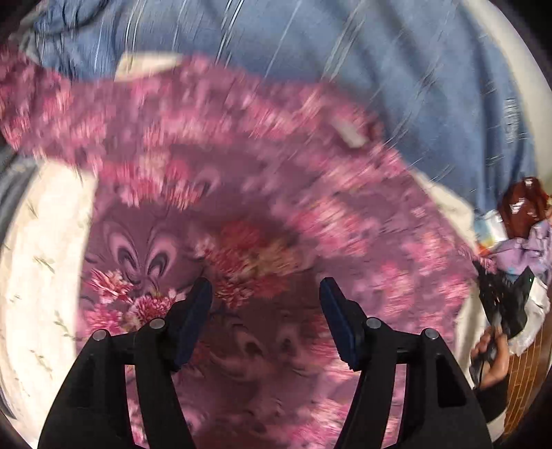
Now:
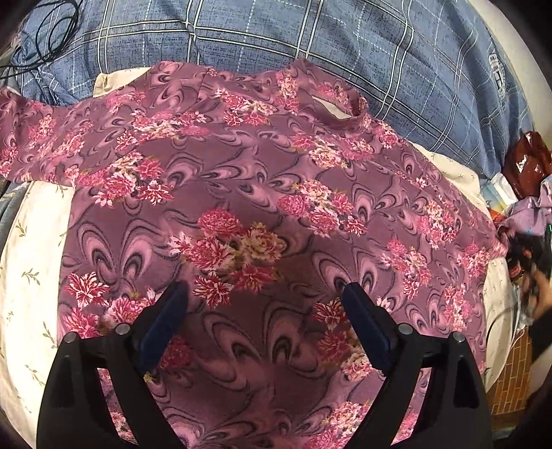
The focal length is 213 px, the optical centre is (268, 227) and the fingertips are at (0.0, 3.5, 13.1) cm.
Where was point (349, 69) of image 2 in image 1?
[371, 95]
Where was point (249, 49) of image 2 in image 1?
[280, 60]
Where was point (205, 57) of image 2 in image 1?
[235, 59]
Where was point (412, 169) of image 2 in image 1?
[410, 199]
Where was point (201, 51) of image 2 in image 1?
[233, 53]
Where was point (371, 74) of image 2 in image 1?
[390, 103]
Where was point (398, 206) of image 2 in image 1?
[399, 232]
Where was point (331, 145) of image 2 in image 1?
[343, 169]
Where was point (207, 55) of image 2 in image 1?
[238, 57]
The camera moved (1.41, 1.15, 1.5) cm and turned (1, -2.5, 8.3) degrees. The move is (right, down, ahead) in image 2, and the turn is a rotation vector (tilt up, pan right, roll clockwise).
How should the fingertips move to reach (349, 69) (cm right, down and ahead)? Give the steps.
In image 1: (371, 95)
Lens distortion: too large to triangulate
Estimated depth ≈ 18.7 cm
Right of the camera ≈ 9.7 cm
Down from the camera ≈ -18.8 cm
From the fingertips = (right, down, depth) − fingertips = (9.7, -18.8, 18.7) − (0.0, 3.5, 13.1) = (9.7, -22.3, 5.6) cm
Between the fingers? no
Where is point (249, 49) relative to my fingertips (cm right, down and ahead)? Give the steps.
In image 1: (280, 60)
Lens distortion: too large to triangulate
Estimated depth ≈ 17.0 cm
Right of the camera ≈ -2.0 cm
Down from the camera ≈ -19.2 cm
From the fingertips = (right, down, depth) − fingertips = (-2.0, -19.2, 17.0) − (0.0, 3.5, 13.1) = (-2.0, -22.7, 3.9) cm
Between the fingers? no
